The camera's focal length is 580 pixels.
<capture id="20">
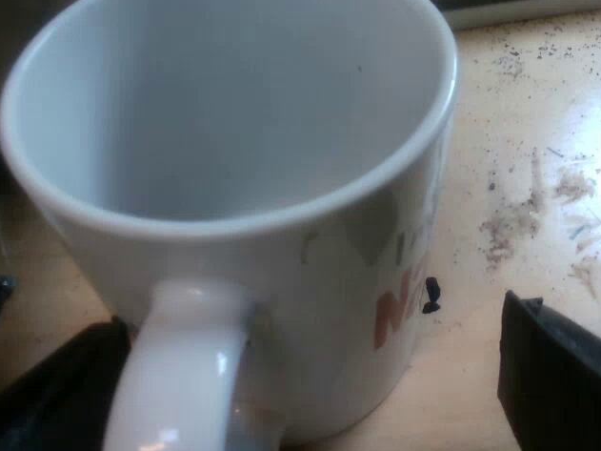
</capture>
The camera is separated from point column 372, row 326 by 11.2 centimeters.
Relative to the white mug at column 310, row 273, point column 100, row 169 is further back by 3.6 centimeters.
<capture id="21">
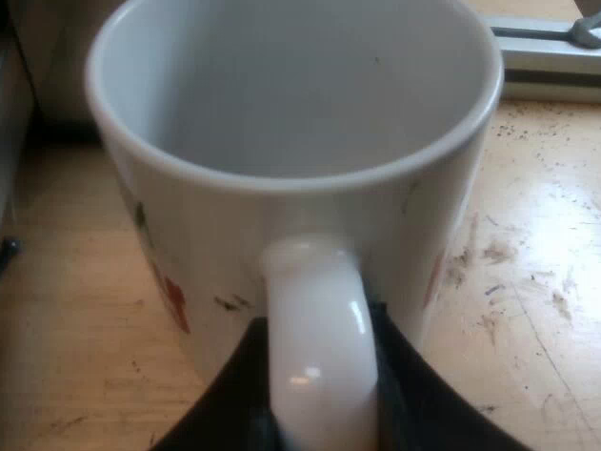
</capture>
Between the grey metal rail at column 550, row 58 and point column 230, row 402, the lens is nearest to point column 230, row 402.
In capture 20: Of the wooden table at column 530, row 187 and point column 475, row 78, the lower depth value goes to the wooden table at column 530, row 187.
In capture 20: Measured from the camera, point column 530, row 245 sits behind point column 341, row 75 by 4.8 centimeters.
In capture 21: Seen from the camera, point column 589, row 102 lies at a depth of 31.4 centimeters.
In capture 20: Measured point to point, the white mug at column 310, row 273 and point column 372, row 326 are 3.0 centimeters apart.
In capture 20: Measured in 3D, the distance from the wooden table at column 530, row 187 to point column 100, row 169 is 14.3 centimeters.
